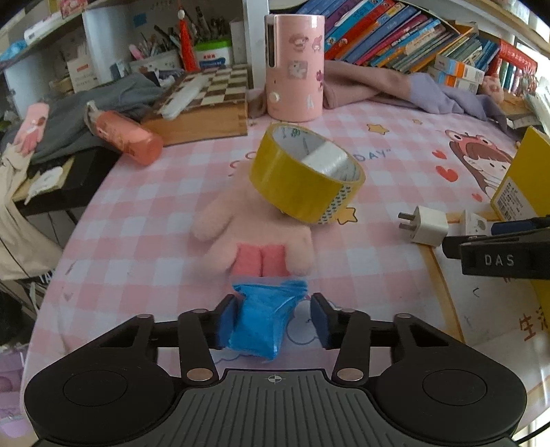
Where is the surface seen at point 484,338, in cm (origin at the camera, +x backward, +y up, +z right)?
(-14.0, -7.9, 16.3)

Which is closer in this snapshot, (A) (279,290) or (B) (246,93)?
(A) (279,290)

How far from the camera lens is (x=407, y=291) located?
17.3cm

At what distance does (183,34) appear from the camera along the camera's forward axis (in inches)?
13.87

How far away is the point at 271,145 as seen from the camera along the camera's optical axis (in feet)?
0.574

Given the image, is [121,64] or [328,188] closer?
[328,188]

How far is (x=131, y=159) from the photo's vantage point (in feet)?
0.993

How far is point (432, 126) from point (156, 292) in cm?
46.6

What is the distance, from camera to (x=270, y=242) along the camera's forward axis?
18.8cm

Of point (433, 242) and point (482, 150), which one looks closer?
point (433, 242)

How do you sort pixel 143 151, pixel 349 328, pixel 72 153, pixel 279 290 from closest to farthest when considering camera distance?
pixel 349 328 → pixel 279 290 → pixel 143 151 → pixel 72 153

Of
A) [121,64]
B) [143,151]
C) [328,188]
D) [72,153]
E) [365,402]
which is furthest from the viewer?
[121,64]

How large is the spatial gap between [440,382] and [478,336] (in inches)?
5.93

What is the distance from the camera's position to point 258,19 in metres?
0.338

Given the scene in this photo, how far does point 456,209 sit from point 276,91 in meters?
0.273

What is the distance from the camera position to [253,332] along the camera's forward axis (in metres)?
0.133

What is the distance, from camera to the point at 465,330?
0.482ft

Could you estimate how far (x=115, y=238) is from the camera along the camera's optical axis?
0.703ft

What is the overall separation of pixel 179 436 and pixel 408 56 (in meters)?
0.701

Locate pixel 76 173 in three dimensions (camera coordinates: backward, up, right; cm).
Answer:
(-27.9, 9.1, -28.7)

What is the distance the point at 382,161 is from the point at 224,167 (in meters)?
0.183

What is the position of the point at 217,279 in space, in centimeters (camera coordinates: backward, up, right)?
(-18.5, -3.1, -4.4)

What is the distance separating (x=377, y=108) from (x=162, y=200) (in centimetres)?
37.7
